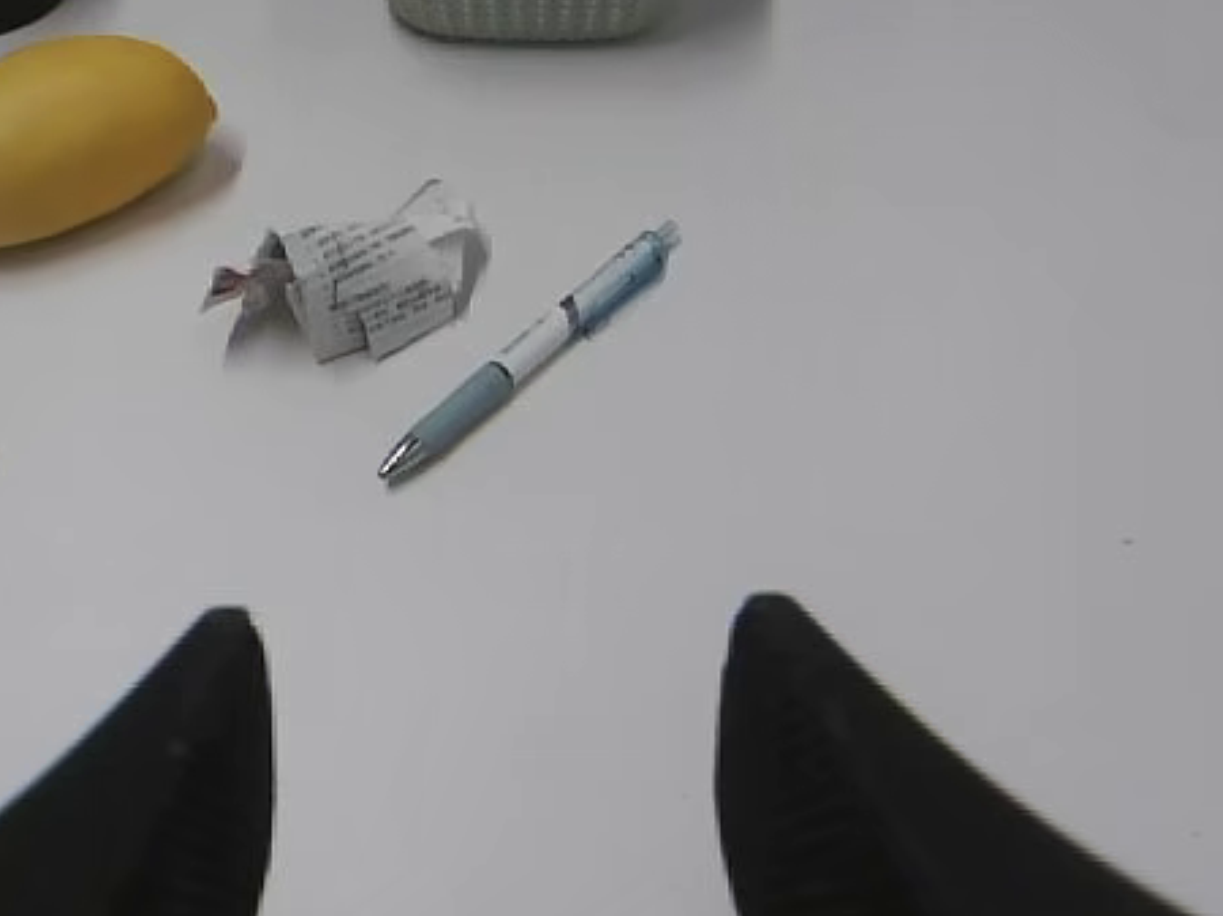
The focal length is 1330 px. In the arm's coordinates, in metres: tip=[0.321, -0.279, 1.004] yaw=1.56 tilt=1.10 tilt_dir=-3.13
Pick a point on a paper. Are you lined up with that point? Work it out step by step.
Paper: pixel (362, 273)
Spot straight below the gripper: below the picture
Gap right in the picture ≈ -0.045 m
Gap up in the picture ≈ 0.245 m
Picture right, in the arm's axes = (cos(yaw), sin(yaw)) = (cos(1.56), sin(1.56)) = (0.011, 1.000)
Picture up, in the arm's axes = (-sin(yaw), cos(yaw)) = (-1.000, 0.011)
Move = gap right × picture right + gap up × picture up = -0.045 × (0.011, 1.000) + 0.245 × (-1.000, 0.011) = (-0.245, -0.042) m
New position = tip + move = (0.321, -0.279) + (-0.245, -0.042) = (0.076, -0.321) m
Length of the move = √((-0.245)² + (-0.042)²) = 0.249 m
Lined up (within 0.02 m)? 0.249 ≥ 0.02, so no
